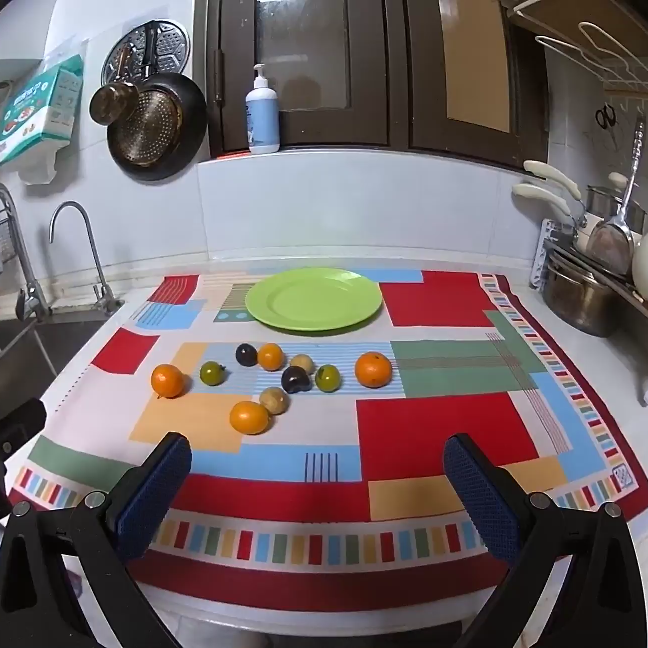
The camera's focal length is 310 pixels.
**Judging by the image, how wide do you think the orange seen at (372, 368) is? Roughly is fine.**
4cm.

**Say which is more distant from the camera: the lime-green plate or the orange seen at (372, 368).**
The lime-green plate.

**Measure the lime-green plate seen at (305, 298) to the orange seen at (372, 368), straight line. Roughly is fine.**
22cm.

